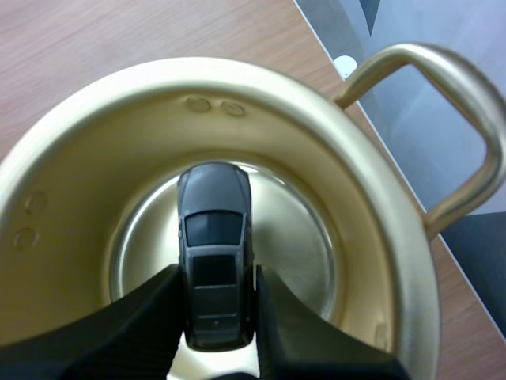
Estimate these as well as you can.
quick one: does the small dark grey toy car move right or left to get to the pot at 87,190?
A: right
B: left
B
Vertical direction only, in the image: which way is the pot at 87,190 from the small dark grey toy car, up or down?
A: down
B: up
B
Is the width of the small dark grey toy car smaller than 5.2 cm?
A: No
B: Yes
B
